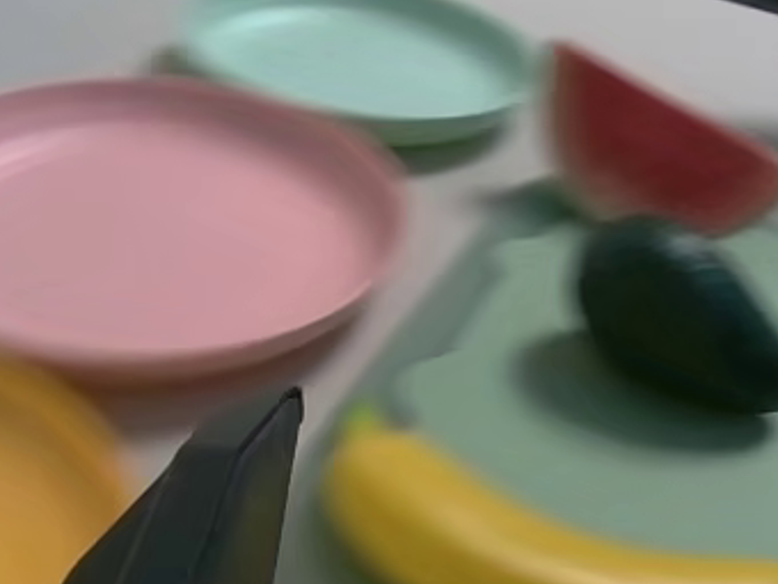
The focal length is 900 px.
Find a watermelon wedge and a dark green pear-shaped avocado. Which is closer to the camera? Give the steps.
Watermelon wedge: pixel (630, 150), depth ≈ 40.6 cm
Dark green pear-shaped avocado: pixel (676, 321), depth ≈ 30.5 cm
Depths: 30.5 < 40.6
Closer to the camera: dark green pear-shaped avocado
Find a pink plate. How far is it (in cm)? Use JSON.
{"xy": [101, 225], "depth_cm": 35.1}
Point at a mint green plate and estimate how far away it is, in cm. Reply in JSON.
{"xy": [417, 65], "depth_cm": 50.9}
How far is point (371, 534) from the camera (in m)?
0.231
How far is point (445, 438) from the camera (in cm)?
29.9
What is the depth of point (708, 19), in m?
0.661
